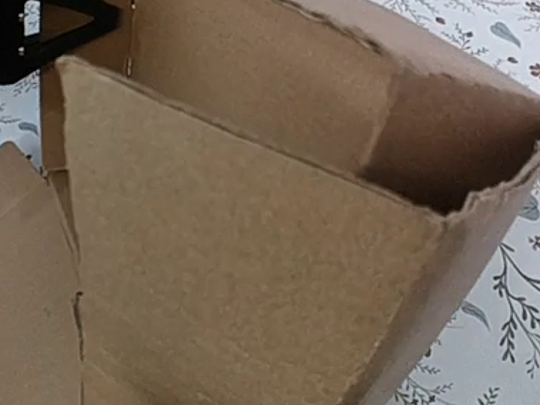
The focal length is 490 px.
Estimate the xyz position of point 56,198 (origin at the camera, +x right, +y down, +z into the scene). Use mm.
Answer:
(-157, -2, 334)

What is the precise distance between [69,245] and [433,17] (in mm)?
341

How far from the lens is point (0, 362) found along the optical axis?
10.82 inches

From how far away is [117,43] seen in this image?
28.5 centimetres

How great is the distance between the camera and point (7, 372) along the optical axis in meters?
0.271

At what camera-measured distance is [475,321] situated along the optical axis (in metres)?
0.265

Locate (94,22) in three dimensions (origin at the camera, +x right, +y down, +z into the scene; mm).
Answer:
(-104, -110, 267)

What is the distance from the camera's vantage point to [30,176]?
351 mm

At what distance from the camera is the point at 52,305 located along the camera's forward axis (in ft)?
0.959

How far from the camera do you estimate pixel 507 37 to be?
1.180ft

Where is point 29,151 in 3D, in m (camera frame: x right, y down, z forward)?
(-0.200, -0.042, 0.370)

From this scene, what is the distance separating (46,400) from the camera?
26.0 centimetres

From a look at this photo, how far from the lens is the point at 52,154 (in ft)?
1.027
